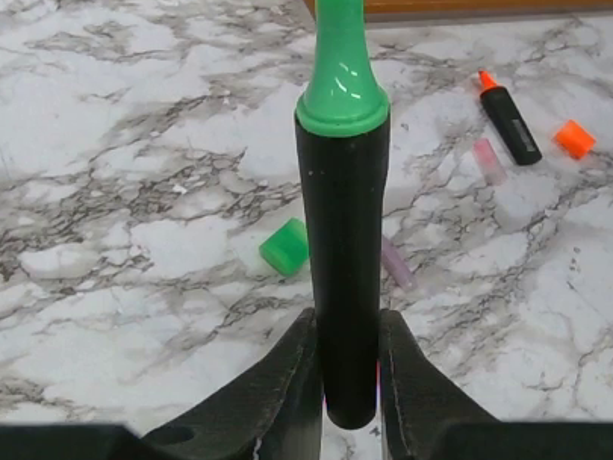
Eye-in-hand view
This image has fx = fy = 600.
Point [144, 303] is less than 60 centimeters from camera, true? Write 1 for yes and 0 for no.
1
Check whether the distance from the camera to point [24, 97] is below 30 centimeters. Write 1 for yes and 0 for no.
0
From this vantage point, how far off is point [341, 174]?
Close to 10.1 centimeters.
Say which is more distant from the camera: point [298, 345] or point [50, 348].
Point [50, 348] is further away.
